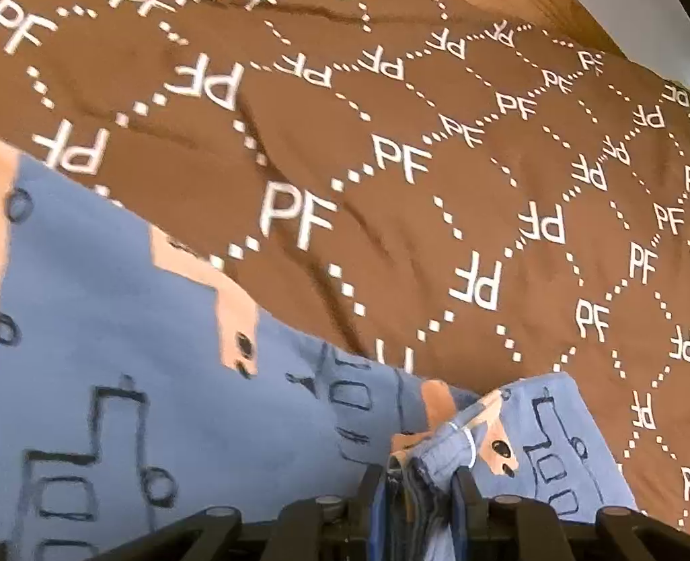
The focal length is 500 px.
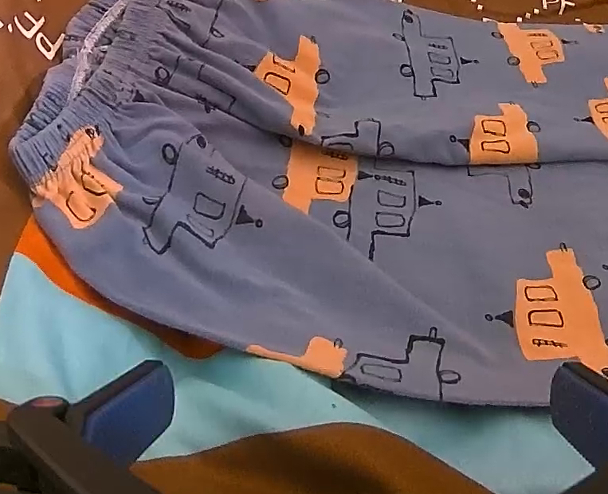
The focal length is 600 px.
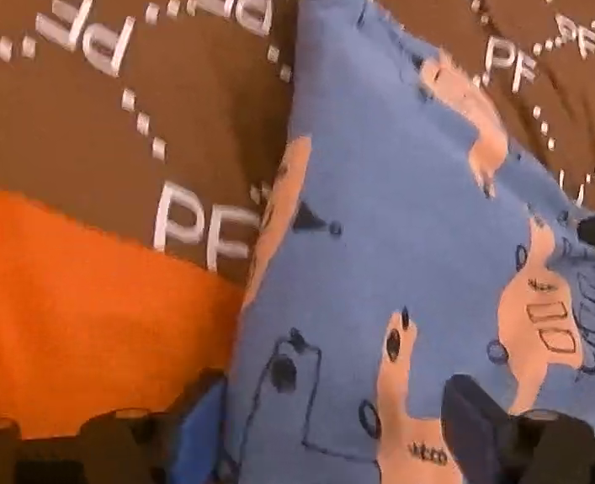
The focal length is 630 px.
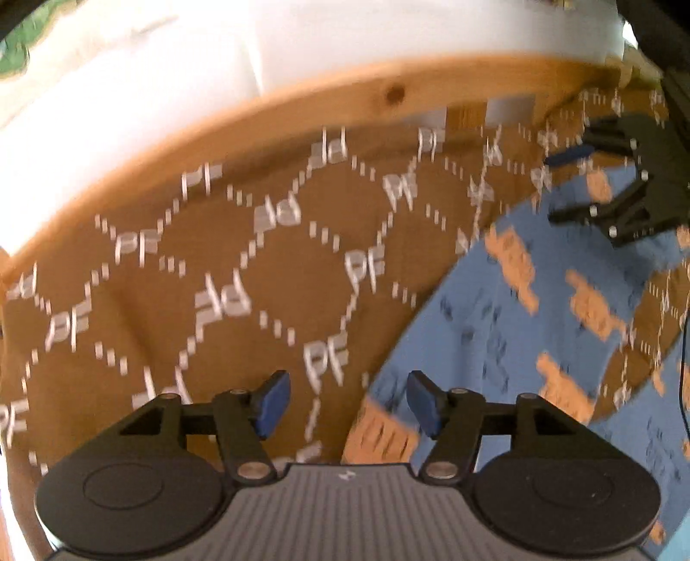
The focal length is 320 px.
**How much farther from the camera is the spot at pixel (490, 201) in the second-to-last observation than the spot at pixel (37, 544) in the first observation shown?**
0.116 m

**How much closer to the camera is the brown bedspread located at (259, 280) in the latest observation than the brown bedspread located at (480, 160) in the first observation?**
0.090 m

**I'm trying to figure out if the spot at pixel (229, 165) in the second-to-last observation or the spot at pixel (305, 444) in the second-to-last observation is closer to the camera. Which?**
the spot at pixel (305, 444) in the second-to-last observation

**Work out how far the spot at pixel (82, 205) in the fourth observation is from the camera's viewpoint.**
about 0.168 m

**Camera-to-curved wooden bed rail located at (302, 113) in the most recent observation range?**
about 0.226 m

